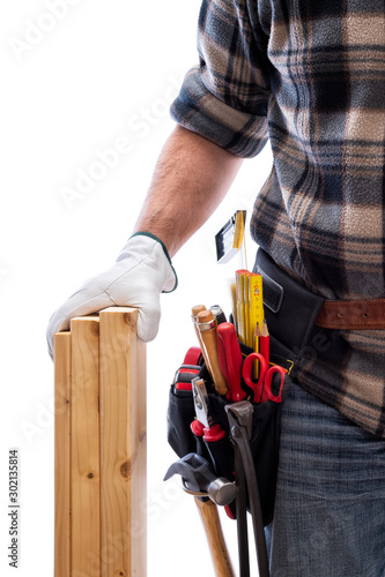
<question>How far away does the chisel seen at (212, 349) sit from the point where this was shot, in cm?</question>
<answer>112.2</answer>
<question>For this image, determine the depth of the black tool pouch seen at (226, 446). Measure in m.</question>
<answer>1.159</answer>
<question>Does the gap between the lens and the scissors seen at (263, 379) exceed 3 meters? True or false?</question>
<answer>False</answer>
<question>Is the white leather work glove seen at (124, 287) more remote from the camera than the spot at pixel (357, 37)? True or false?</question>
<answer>True</answer>
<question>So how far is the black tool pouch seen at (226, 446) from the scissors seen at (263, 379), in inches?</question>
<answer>4.6</answer>
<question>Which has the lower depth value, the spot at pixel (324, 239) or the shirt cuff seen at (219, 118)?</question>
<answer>spot at pixel (324, 239)</answer>
